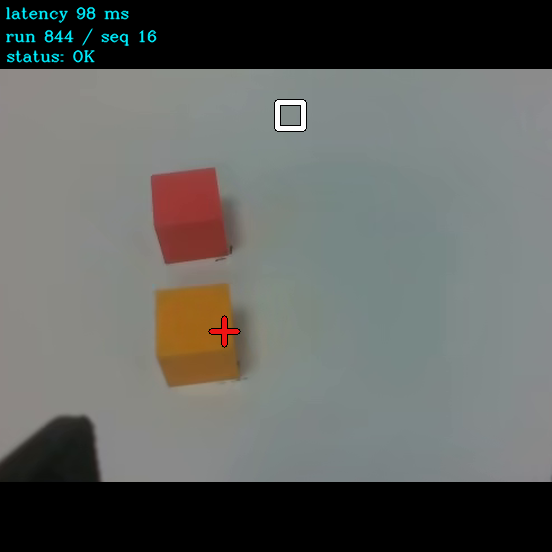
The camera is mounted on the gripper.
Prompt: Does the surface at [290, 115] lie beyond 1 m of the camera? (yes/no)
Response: no

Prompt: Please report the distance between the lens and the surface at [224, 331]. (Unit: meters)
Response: 0.355

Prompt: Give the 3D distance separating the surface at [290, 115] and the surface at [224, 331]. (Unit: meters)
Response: 0.209

